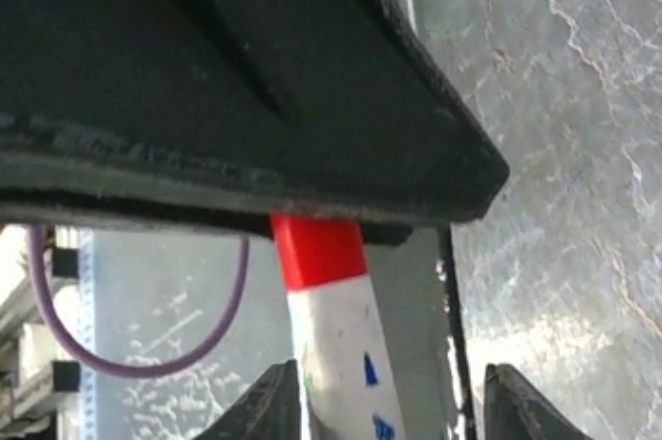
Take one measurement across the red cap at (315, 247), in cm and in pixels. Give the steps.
Actual span ≈ 1.2 cm
Endpoints: (280, 256), (361, 237)
Apparent span = √((361 − 280)² + (256 − 237)²) = 83 px
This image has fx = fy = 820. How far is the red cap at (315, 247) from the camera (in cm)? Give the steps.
Depth = focal length × actual span / apparent span = 820 × 1.2 / 83 = 11.9 cm
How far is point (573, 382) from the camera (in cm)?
29.4
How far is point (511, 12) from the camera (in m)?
0.33
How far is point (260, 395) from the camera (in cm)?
12.2
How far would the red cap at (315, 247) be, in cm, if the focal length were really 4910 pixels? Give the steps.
Depth = focal length × actual span / apparent span = 4910 × 1.2 / 83 = 71.0 cm
